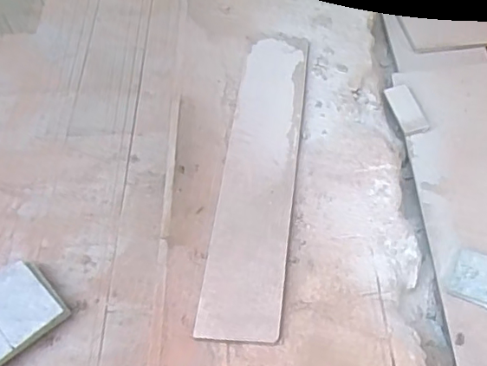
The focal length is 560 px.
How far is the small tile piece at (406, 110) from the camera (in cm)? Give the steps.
Endpoints: (394, 86), (418, 133)
Actual span ≈ 7.0 cm
Span in the image = √((418 − 394)² + (133 − 86)²) = 53 px
Distance = focal length × actual span / span in the image = 560 × 7.0 / 53 = 74.0 cm
